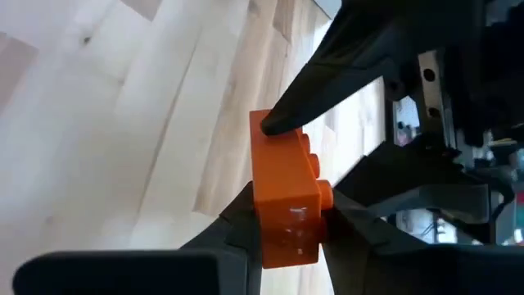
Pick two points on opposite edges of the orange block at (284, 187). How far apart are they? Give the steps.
Real size ≈ 2.5 cm
Edge pixels: (253, 190), (328, 183)
Size in pixels = √((328 − 253)² + (190 − 183)²) = 75 px
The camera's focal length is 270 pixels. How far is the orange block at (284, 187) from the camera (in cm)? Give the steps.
Distance from the camera = focal length × real size / size in pixels = 270 × 2.5 / 75 = 9.0 cm
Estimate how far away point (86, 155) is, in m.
0.180
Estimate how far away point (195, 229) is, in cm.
22.8
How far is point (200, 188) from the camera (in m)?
0.239
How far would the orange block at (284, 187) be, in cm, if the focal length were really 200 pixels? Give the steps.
Distance from the camera = focal length × real size / size in pixels = 200 × 2.5 / 75 = 6.7 cm
